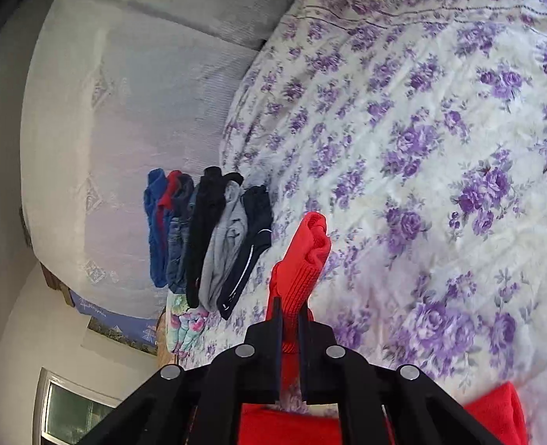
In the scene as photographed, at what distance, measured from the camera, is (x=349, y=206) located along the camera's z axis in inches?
9.81

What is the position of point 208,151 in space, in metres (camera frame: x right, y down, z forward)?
(-0.211, -0.231, 0.731)

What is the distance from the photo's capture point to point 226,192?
46.4 cm

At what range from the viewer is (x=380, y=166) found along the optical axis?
0.222 meters

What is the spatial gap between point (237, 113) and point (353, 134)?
1.435 feet

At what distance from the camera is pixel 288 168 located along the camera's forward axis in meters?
0.458

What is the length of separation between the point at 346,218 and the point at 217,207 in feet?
0.819

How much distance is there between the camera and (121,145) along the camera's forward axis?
0.701 metres

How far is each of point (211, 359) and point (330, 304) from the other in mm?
415

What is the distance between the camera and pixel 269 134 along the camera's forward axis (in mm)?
573

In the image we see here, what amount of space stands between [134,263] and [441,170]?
1.203 meters

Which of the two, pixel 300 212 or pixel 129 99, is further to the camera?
pixel 129 99

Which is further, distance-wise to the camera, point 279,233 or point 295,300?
point 279,233

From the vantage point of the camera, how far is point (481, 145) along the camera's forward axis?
0.114 m

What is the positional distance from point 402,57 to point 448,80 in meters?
0.113

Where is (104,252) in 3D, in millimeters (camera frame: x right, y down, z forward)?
(-822, 121, 943)

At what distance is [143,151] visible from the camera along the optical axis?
724 mm

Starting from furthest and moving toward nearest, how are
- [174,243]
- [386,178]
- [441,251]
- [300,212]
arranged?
[174,243], [300,212], [386,178], [441,251]

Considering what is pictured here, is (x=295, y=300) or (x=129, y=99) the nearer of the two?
(x=295, y=300)

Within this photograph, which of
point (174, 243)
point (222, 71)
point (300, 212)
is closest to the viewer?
point (300, 212)

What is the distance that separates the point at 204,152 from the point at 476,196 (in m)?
0.745

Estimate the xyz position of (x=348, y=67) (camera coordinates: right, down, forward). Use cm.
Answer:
(13.4, -29.8, 37.2)

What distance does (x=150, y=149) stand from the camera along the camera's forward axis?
0.724m
